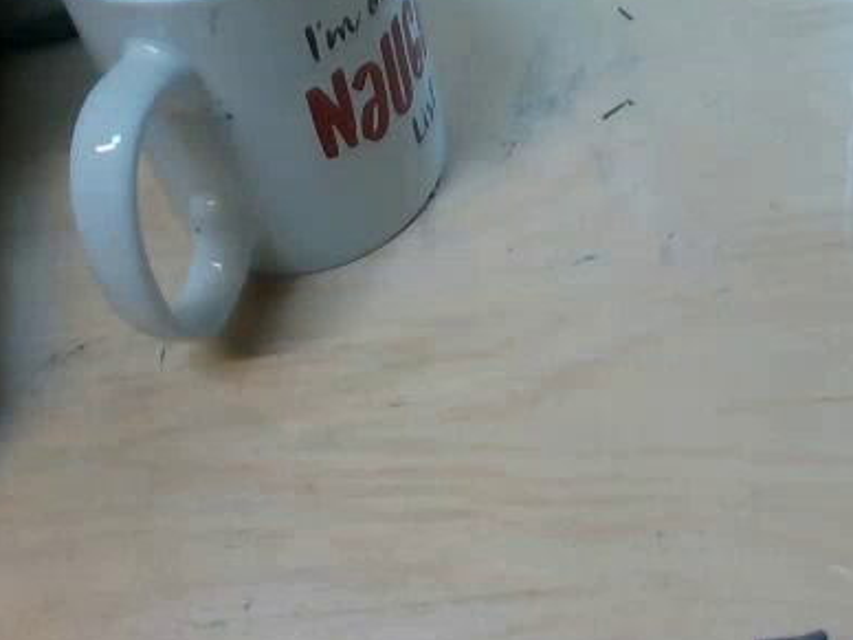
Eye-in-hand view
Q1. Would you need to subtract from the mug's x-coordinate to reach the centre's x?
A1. no

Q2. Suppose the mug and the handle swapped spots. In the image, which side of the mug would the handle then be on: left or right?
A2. right

